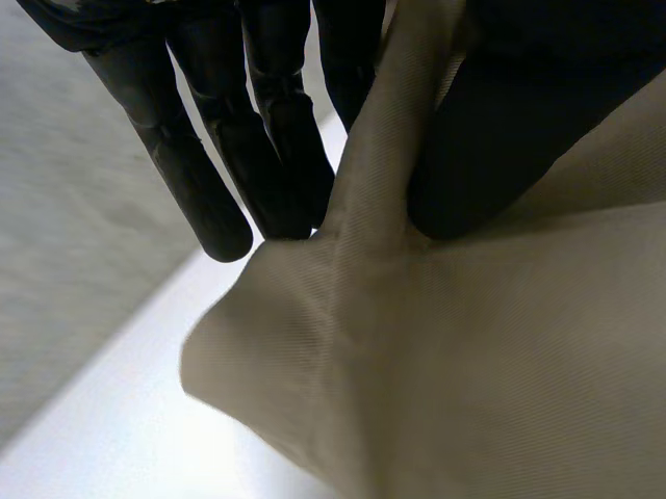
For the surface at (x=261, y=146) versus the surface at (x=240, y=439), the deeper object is the surface at (x=240, y=439).
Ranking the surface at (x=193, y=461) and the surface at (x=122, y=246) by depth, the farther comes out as the surface at (x=122, y=246).
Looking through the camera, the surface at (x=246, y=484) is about three hundred four millimetres away.
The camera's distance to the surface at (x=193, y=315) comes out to four hundred ninety-seven millimetres.
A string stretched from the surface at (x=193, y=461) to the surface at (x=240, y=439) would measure forty-four millimetres.
